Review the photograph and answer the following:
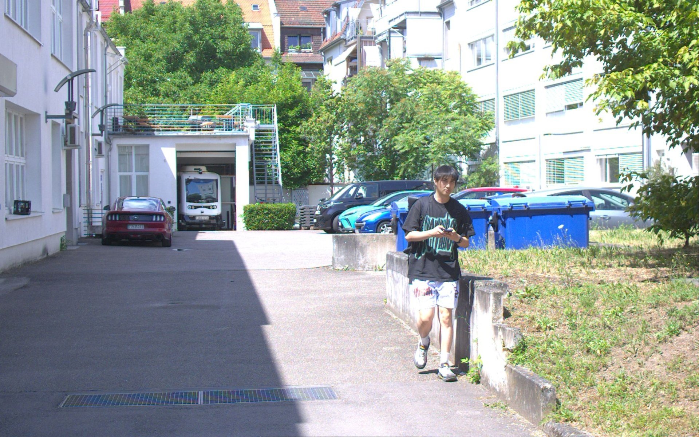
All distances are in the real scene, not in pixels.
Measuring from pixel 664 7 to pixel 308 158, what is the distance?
51496 millimetres

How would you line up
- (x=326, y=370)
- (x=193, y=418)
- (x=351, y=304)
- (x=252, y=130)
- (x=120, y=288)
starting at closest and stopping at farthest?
(x=193, y=418) → (x=326, y=370) → (x=351, y=304) → (x=120, y=288) → (x=252, y=130)

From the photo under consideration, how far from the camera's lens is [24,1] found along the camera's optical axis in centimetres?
2535

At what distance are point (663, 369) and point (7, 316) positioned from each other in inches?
387

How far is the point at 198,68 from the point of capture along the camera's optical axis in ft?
262

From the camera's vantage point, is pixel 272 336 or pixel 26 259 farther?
pixel 26 259

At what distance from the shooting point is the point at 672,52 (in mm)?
10595

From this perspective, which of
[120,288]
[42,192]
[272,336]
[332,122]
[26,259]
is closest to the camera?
[272,336]

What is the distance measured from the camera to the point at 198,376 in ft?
35.7

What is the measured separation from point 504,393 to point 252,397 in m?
1.98

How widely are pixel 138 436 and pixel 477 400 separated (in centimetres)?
266

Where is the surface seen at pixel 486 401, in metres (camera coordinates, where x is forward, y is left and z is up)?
(9.48, -1.06, -1.41)

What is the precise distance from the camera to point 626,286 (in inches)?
418

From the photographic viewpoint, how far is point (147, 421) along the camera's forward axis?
29.1 ft

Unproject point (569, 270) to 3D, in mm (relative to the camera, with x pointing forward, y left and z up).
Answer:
(12391, -2211, -552)

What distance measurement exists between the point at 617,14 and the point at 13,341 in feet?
23.1

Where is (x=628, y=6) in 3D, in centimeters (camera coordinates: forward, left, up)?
(1080, -243, 179)

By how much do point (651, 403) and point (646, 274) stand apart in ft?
12.1

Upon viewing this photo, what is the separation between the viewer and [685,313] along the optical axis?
920 cm

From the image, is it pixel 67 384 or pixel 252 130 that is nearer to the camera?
pixel 67 384

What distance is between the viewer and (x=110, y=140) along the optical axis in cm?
4757

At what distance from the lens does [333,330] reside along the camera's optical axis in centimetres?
1385

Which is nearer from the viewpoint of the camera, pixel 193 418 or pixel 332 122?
pixel 193 418
